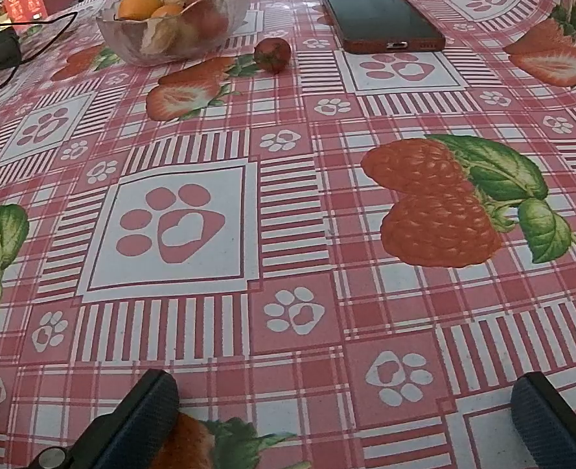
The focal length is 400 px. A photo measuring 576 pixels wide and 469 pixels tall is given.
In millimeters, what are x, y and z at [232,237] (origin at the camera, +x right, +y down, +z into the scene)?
(-21, 1, 154)

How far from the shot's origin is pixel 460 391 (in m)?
0.10

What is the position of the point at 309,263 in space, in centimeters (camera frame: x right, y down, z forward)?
(0.8, 1.0, 14.2)

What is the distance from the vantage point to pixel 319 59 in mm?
251

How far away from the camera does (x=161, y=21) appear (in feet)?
0.79

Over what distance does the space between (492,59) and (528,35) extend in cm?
5.3

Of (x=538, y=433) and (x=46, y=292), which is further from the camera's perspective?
(x=46, y=292)

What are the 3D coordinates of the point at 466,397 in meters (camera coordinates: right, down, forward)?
(0.052, 0.048, 0.102)

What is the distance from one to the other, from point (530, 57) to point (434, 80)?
92mm

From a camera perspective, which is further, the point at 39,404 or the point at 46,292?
the point at 46,292

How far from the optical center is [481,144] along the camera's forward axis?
0.577ft

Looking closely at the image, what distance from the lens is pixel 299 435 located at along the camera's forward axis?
0.338 feet

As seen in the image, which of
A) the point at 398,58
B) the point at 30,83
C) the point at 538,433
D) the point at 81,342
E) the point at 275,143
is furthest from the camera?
the point at 30,83

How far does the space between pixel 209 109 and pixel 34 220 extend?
0.12 metres

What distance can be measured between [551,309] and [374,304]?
6.4cm

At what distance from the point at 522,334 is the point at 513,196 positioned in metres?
0.07

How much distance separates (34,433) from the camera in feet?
0.35

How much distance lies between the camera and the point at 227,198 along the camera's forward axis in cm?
16.9

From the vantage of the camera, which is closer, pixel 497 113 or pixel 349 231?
pixel 349 231

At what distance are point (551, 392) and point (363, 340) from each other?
59 mm

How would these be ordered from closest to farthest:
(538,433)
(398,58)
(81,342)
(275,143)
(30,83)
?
(538,433)
(81,342)
(275,143)
(398,58)
(30,83)

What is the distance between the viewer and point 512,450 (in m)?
0.09

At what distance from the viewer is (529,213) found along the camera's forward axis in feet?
0.47
